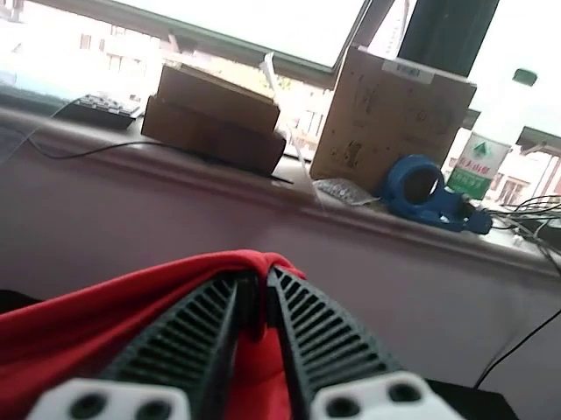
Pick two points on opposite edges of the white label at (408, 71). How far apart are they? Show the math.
True span ≈ 7.1 cm
Edges: (383, 64), (432, 79)
Apparent span = sqrt((432 - 383)^2 + (79 - 64)^2) = 51 px
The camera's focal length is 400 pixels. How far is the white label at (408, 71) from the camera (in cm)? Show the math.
Distance = focal length * true span / apparent span = 400 * 7.1 / 51 = 55.7 cm
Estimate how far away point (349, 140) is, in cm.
61.2
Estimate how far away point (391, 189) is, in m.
0.602
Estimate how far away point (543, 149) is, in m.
0.884
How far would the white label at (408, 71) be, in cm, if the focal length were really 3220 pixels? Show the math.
Distance = focal length * true span / apparent span = 3220 * 7.1 / 51 = 448.3 cm
